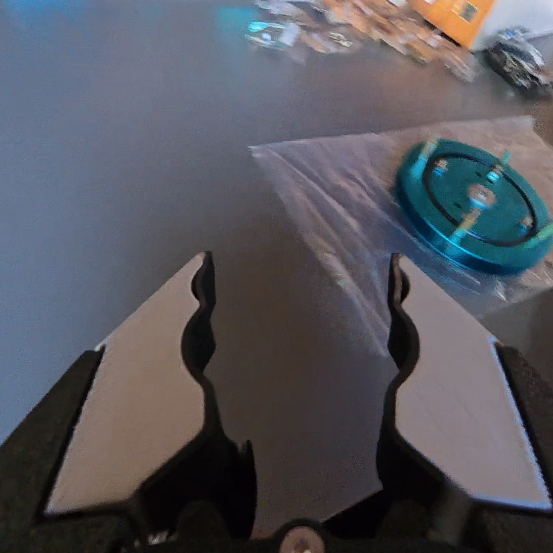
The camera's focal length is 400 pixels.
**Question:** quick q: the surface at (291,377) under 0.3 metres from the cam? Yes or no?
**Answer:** yes

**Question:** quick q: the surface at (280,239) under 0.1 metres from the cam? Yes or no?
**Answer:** no

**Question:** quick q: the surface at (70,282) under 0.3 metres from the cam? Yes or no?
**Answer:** yes

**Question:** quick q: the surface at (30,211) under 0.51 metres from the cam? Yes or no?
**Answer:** yes

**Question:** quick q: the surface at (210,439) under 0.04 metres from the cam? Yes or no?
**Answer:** no

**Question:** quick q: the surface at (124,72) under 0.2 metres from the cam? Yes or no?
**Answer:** no

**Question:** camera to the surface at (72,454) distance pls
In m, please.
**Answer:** Somewhere near 0.069 metres.

